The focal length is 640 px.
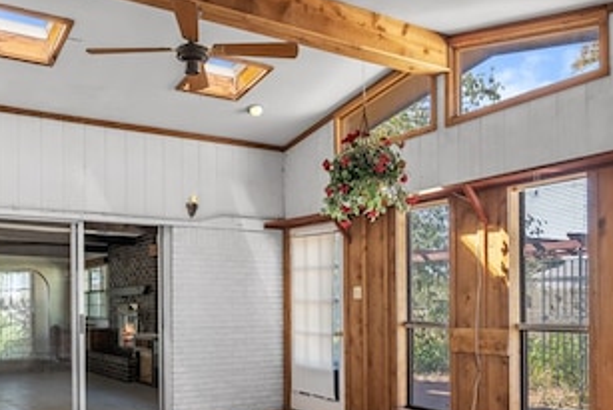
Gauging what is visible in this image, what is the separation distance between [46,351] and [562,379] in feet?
17.4

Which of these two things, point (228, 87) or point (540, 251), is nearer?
point (540, 251)

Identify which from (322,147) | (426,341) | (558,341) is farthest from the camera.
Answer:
(322,147)

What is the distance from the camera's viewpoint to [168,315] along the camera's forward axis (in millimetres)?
6733

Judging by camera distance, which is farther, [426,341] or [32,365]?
[32,365]

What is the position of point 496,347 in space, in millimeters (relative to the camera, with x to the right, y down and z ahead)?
(1466, 1122, 5134)

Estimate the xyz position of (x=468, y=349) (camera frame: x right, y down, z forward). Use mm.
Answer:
(1307, 1188, 5341)

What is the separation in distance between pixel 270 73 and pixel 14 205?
2.69 m

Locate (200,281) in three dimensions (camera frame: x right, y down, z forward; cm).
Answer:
(-117, 84, 695)

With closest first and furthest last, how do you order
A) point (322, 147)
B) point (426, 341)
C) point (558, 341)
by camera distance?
point (558, 341) → point (426, 341) → point (322, 147)

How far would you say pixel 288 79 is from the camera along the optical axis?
6093 mm

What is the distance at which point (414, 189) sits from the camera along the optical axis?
5885mm

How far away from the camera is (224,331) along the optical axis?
7.04 metres

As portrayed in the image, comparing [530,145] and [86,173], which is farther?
[86,173]

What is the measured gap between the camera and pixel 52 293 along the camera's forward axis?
6742mm

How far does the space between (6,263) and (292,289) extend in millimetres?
3209

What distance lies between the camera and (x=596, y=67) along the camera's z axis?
4.77 metres

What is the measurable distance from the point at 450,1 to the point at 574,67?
3.29 ft

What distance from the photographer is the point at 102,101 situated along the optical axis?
6075 mm

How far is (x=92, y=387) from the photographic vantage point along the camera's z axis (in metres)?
8.88

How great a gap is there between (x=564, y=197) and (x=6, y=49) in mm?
4413

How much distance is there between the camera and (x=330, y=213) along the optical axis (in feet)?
16.4

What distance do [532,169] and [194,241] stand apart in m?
3.56
